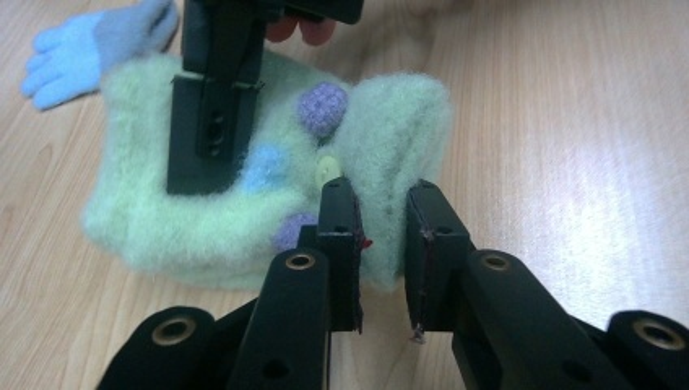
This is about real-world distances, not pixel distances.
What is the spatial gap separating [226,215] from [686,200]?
142 millimetres

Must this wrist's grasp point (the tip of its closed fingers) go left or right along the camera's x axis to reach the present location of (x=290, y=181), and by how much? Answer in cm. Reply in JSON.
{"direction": "left", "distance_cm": 2.5}

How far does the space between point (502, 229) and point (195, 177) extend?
0.101 m

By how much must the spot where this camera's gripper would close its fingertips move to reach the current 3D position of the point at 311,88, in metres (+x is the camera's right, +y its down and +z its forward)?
(-0.020, -0.042, 0.000)

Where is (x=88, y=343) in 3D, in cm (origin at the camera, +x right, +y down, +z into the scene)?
(-10.9, 6.3, 14.8)

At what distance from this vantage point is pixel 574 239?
11.5 centimetres

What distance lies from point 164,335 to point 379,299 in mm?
80

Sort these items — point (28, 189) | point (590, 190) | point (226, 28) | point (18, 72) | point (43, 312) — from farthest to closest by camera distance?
point (18, 72)
point (28, 189)
point (43, 312)
point (590, 190)
point (226, 28)

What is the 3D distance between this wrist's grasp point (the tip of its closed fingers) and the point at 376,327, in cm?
3.8

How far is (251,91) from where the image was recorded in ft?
0.301

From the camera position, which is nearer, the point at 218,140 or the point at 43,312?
the point at 218,140

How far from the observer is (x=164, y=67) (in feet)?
0.318

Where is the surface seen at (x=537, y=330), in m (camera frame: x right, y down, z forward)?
(0.029, 0.021, 0.053)

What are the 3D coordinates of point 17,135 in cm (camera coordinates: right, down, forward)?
(-22.1, -4.0, 23.6)

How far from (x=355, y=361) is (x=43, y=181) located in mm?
212

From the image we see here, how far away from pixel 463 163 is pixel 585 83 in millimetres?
58

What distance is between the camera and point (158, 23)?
22.4 centimetres

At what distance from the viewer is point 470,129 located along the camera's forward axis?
0.143 meters

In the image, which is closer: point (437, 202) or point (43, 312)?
point (437, 202)

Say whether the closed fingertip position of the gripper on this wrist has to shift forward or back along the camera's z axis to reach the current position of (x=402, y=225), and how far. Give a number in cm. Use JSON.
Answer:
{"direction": "back", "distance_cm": 2.2}

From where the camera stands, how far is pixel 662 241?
0.354 feet

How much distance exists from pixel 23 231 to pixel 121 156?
0.500ft

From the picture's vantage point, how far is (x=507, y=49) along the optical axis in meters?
0.156

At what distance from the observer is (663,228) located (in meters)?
0.109

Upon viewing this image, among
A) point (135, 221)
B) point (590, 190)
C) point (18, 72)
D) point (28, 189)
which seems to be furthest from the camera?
point (18, 72)

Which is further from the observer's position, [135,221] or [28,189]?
[28,189]

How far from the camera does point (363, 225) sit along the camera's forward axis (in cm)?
9.2
